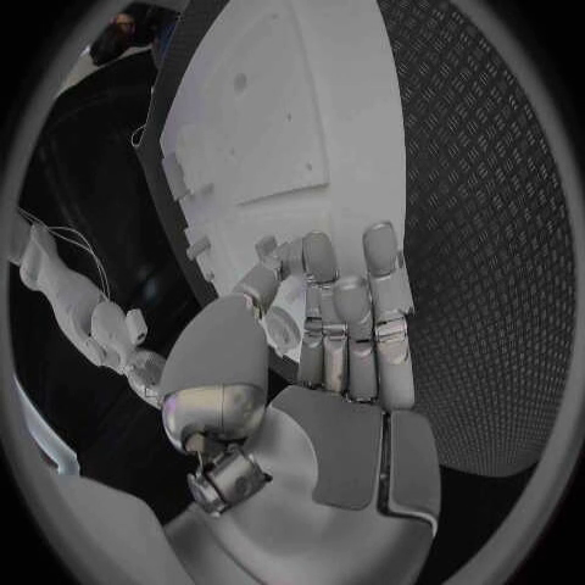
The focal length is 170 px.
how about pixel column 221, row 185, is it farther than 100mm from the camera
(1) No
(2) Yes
2
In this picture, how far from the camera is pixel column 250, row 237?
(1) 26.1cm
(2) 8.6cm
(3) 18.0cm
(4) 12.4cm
3
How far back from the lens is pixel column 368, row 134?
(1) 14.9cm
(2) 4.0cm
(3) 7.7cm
3
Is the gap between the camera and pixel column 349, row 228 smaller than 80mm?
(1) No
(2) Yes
1
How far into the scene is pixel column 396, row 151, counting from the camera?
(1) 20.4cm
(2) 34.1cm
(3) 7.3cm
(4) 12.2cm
3
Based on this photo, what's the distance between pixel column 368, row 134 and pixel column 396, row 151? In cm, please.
1.8cm
